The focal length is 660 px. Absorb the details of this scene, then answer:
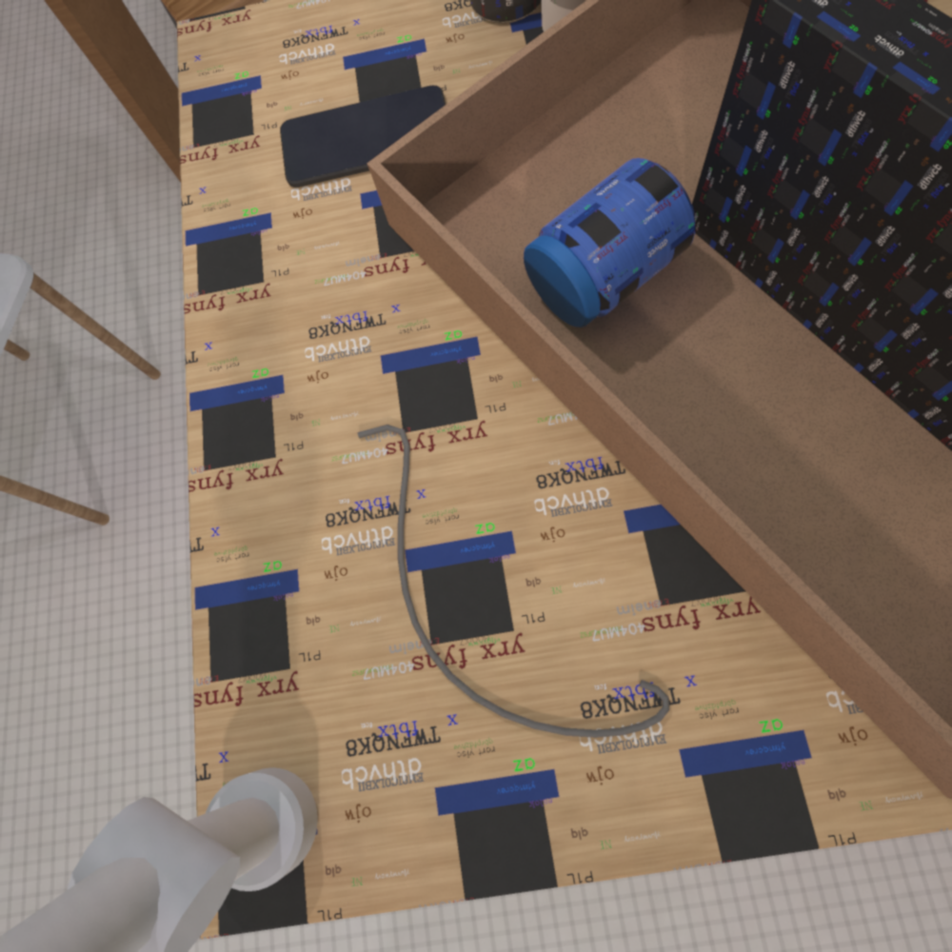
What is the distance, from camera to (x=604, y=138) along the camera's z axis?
0.596m

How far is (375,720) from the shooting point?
18.71 inches

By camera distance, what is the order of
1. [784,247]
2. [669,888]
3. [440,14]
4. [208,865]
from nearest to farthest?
[208,865], [784,247], [440,14], [669,888]

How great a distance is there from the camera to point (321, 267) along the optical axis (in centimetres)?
59.3

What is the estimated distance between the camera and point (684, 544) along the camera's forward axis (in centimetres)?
48.7

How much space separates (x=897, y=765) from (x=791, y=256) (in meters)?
0.354

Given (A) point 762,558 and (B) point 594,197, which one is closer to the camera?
(A) point 762,558

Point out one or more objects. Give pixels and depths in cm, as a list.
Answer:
- phone [351,134]: 62.2 cm

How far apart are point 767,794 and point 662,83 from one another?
23.35 inches

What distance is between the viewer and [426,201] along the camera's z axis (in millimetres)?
596

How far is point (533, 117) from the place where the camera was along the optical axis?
0.606 meters

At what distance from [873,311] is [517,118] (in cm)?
34.2

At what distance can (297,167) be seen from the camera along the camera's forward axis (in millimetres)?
618

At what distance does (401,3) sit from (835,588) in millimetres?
682

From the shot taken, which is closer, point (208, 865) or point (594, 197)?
point (208, 865)

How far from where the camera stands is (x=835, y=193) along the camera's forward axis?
41.5cm

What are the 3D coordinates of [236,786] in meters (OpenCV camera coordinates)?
(-0.158, 0.206, 0.439)

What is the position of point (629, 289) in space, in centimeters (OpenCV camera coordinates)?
(11.6, -14.1, 50.2)
